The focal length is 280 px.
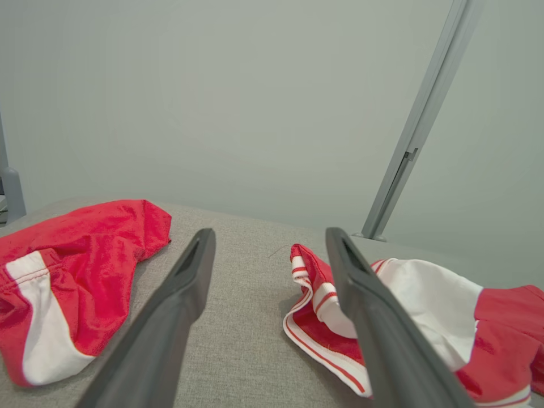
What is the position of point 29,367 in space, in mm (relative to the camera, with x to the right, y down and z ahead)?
(-145, 98, 156)

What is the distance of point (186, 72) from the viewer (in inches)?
24.15

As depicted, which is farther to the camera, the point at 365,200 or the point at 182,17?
the point at 365,200

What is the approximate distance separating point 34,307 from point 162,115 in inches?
21.95

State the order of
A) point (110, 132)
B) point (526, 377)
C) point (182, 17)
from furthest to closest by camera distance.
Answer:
1. point (110, 132)
2. point (182, 17)
3. point (526, 377)

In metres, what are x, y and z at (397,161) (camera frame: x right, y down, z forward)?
(0.320, -0.109, 0.704)

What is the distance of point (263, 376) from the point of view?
200 millimetres

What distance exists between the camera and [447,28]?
0.59 m

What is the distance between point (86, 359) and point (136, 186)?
1.973 feet

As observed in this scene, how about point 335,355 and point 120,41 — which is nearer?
point 335,355

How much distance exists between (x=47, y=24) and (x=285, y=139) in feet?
1.82

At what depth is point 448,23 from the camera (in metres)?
0.59

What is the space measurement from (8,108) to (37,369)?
0.74 metres

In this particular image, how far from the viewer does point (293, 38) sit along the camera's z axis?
0.59 m

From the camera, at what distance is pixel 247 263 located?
0.32 metres

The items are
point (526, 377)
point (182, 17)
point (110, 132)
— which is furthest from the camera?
point (110, 132)

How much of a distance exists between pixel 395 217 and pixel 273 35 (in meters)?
0.55

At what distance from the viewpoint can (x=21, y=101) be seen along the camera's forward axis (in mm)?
624

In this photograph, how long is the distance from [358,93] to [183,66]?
39.3 centimetres

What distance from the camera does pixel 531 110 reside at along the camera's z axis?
652 mm

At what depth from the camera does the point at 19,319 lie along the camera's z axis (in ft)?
0.54

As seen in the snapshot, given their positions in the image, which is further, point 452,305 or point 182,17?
point 182,17

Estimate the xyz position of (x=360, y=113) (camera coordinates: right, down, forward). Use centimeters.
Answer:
(20.8, -21.2, 65.5)
